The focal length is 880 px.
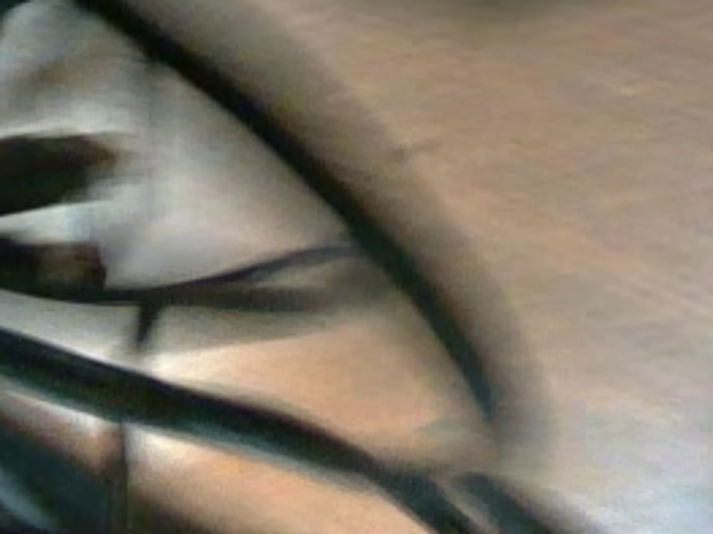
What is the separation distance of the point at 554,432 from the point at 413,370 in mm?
35

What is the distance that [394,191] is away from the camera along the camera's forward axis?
20.0 centimetres

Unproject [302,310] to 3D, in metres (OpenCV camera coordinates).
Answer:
(-0.014, 0.011, 0.228)

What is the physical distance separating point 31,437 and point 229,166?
0.154 m

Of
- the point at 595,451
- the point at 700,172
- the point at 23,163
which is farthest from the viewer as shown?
the point at 23,163

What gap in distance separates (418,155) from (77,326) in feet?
0.430

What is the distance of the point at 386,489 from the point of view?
0.248 m

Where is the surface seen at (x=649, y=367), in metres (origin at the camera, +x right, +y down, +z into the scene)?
(0.061, 0.021, 0.198)

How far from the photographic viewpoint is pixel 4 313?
0.279 metres

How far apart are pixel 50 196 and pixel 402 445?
0.392 ft

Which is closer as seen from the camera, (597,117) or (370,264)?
(597,117)

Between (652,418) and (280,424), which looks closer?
(652,418)

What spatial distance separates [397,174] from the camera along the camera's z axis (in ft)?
0.650

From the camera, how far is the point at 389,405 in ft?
0.762

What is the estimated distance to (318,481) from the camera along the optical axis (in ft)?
0.844

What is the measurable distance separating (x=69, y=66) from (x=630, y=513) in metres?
0.175

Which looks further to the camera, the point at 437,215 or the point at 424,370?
the point at 424,370

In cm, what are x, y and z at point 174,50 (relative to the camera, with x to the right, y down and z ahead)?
(-4.3, -5.2, 20.4)

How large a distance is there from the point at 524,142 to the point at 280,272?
0.073 meters

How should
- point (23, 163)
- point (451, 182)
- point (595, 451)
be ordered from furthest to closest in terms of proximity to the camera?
point (23, 163) > point (595, 451) > point (451, 182)

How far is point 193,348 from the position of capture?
0.825ft

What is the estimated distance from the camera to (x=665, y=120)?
170mm

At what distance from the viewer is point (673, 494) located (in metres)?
0.212
